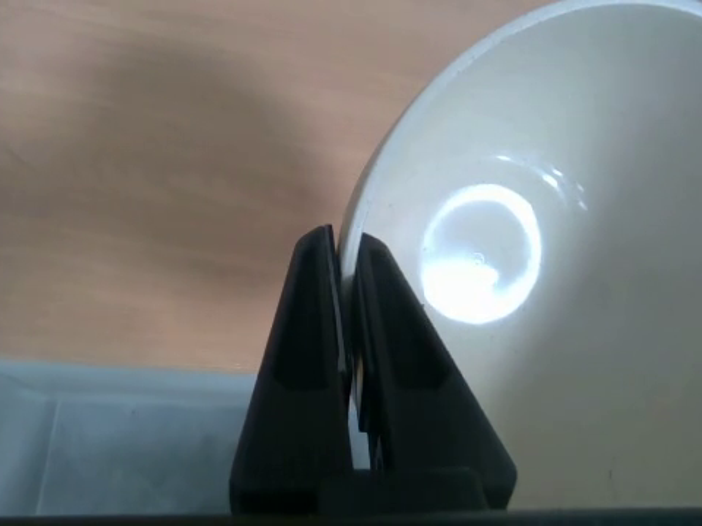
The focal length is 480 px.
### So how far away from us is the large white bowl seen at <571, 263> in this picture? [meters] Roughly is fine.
Approx. 0.21 m

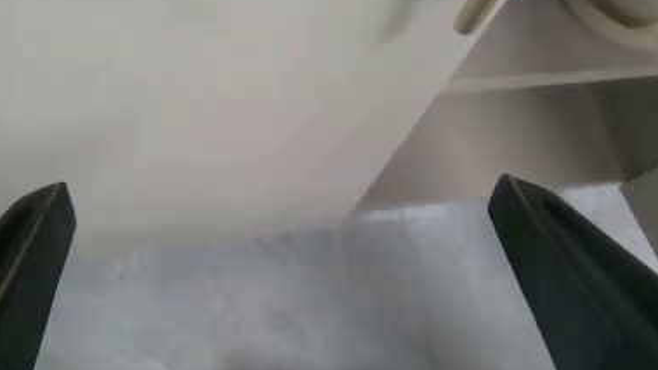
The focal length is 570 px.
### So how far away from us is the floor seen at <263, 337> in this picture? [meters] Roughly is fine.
Approx. 0.77 m

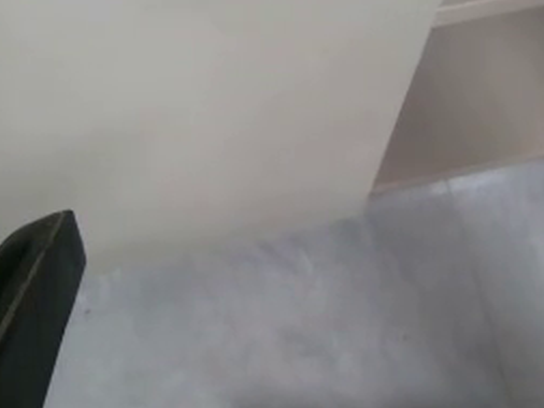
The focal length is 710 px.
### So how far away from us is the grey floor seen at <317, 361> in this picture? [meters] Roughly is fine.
Approx. 0.74 m

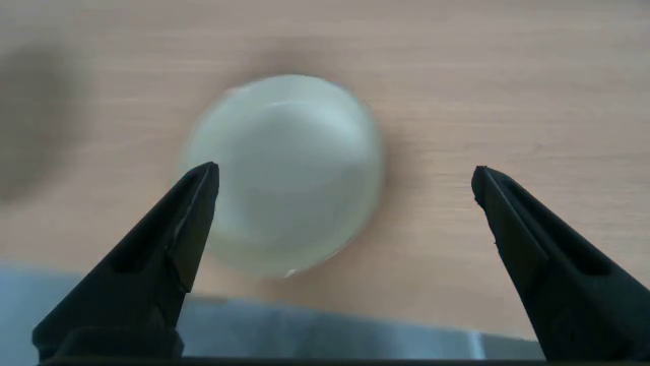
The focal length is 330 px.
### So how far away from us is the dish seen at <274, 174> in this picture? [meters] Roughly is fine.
Approx. 0.25 m

